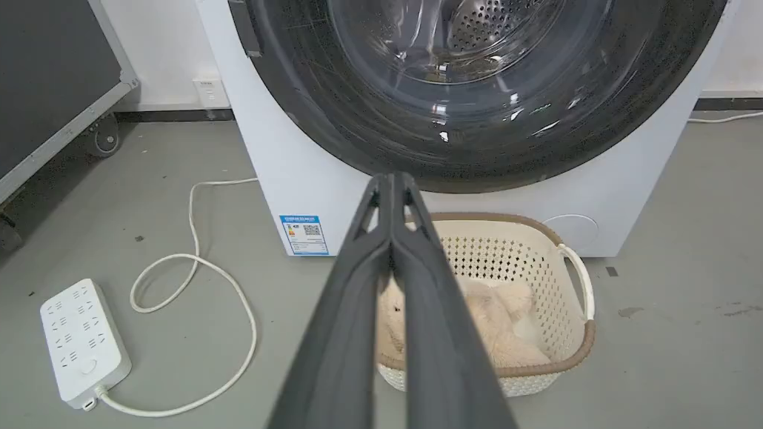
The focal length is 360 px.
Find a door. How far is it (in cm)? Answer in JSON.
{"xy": [672, 53], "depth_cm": 36.9}
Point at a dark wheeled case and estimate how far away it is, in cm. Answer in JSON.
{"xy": [11, 53], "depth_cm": 74.0}
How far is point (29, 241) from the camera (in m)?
0.824
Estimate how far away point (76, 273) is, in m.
0.743
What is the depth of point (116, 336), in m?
0.611
